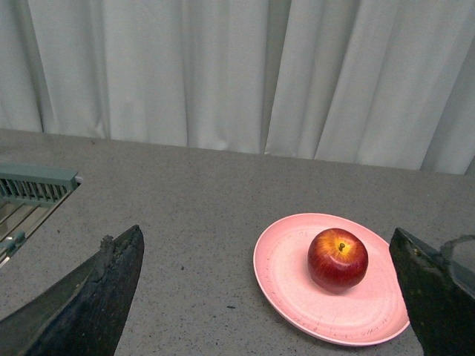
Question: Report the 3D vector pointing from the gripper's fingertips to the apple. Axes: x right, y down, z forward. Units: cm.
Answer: (12.0, 8.1, 28.0)

